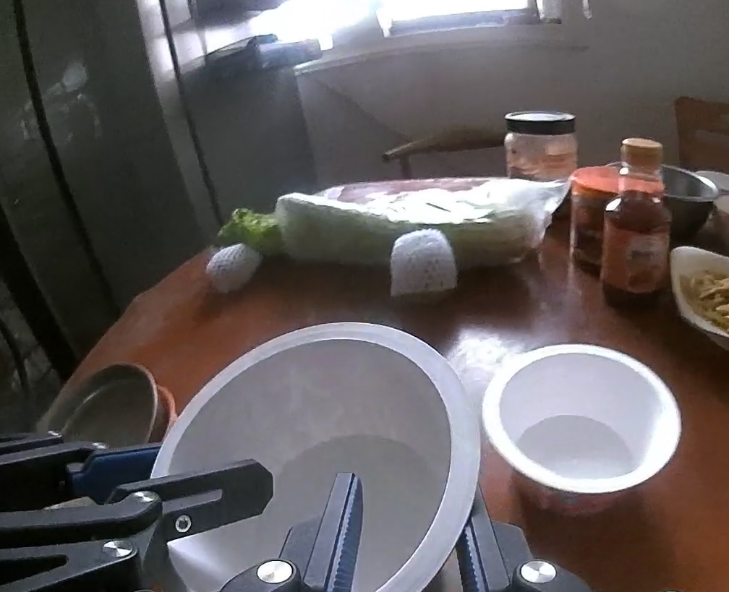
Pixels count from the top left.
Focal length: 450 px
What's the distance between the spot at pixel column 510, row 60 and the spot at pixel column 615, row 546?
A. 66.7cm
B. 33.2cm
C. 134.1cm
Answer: C.
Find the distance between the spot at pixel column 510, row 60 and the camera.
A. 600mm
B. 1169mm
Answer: B.
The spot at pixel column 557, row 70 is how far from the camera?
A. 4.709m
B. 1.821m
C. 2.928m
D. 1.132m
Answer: D.
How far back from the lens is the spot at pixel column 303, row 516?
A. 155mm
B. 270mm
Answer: A.
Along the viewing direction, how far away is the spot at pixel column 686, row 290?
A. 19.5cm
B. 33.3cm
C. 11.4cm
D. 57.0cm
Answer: B.
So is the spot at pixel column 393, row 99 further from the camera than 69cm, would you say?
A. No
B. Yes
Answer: B.
